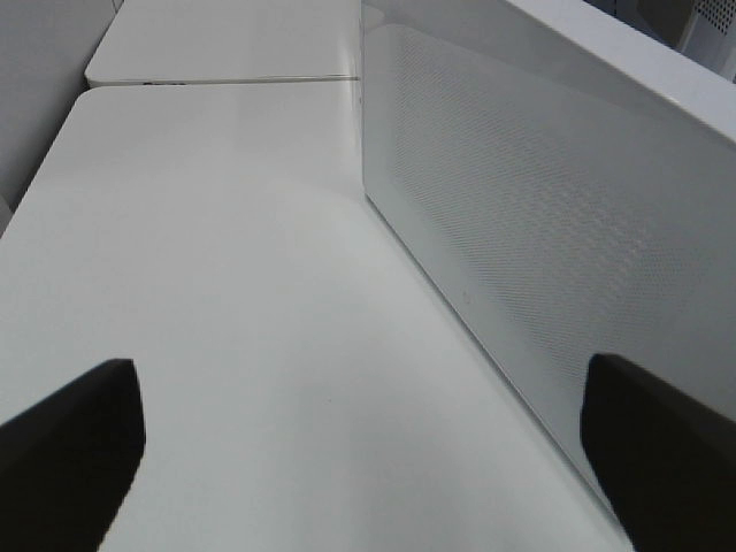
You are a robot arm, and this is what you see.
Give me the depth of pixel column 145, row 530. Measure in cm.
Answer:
around 30.4 cm
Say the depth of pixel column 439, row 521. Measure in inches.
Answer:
around 11.8 in
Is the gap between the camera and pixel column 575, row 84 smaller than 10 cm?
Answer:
no
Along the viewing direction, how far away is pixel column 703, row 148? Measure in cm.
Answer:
around 18.1 cm
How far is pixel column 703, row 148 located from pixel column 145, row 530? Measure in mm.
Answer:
around 313 mm
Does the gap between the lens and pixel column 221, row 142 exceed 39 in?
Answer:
no
